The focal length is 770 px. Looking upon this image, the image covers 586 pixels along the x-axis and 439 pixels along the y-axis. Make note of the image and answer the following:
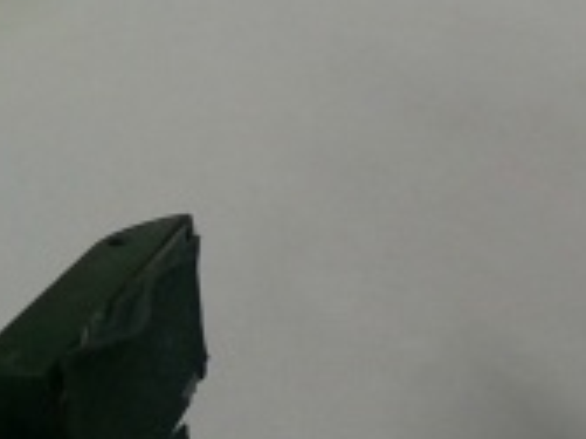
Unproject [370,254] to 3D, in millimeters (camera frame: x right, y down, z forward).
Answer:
(17, 7, 160)

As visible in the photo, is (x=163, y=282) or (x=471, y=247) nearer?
(x=163, y=282)

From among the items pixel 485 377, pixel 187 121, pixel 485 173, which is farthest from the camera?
pixel 187 121

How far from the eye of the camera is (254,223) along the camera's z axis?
0.170 metres

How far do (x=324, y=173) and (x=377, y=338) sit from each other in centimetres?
4.3

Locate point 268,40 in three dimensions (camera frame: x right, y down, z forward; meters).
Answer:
(-0.005, -0.046, 0.200)

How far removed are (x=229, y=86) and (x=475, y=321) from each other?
3.40 inches

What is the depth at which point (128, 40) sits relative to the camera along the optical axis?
0.208 m

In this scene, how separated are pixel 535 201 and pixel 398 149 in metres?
0.034

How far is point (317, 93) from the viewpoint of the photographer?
0.615 feet

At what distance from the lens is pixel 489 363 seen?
143 mm

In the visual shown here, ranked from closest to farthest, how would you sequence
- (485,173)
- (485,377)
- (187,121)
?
(485,377)
(485,173)
(187,121)

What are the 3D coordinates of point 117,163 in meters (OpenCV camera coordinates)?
(-0.039, -0.013, 0.185)

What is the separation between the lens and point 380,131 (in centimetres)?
17.8

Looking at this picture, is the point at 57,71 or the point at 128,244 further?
the point at 57,71

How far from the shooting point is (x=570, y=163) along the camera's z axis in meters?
0.164

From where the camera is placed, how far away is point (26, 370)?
0.067m

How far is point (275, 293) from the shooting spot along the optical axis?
0.523 ft

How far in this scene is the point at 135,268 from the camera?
83mm

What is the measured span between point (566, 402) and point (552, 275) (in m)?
0.027

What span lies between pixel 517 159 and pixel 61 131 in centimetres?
10.8

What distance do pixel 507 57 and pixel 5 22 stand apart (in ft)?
0.439
